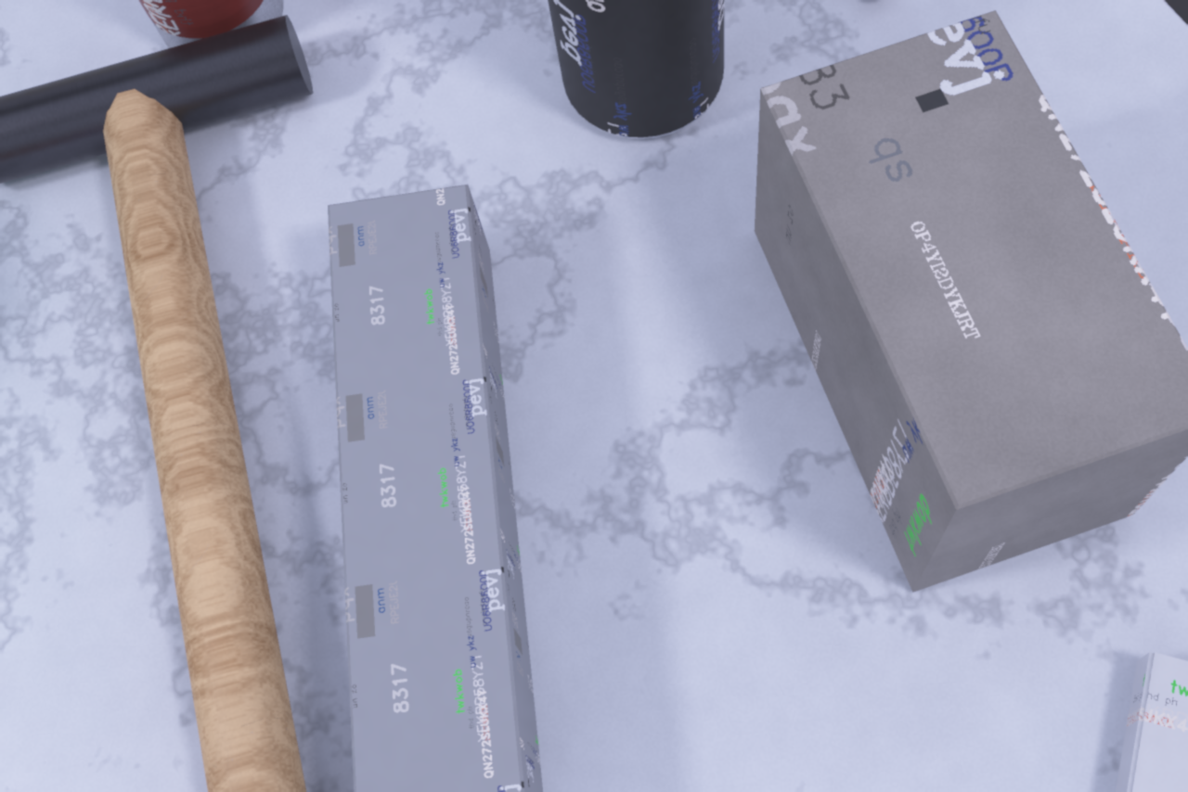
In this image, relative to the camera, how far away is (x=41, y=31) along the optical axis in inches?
18.75

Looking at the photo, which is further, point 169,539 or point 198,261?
point 198,261

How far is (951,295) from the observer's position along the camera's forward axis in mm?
322

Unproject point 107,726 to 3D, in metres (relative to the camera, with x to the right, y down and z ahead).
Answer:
(-0.137, 0.093, 0.379)

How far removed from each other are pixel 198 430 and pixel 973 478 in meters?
0.214

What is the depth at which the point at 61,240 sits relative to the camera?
0.442 meters

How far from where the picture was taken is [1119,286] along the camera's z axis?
1.048 ft

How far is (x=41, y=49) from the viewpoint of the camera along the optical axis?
0.473m

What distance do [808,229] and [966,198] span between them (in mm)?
41

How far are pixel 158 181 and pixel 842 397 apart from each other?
0.219m

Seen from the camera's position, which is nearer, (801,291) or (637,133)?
(801,291)

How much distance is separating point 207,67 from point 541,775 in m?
0.245

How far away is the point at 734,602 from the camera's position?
0.377m

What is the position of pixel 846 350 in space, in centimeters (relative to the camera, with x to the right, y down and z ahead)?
(6.6, -1.2, 35.3)

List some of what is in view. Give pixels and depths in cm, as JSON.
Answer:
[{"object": "box", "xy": [966, 300], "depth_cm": 32.1}]

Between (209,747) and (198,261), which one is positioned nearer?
(209,747)

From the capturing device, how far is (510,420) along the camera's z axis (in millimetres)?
404

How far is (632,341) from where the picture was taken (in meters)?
0.410
